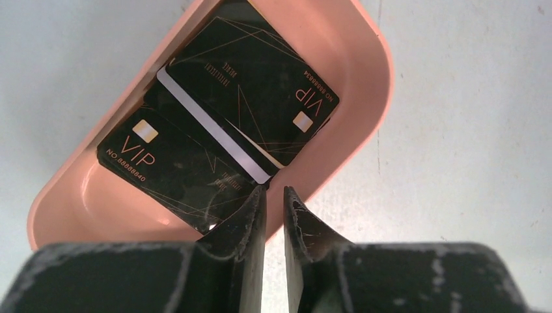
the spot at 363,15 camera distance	132mm.
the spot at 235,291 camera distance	55mm.
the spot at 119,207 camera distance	165mm.
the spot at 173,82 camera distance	144mm.
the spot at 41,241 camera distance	138mm.
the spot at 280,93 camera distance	157mm.
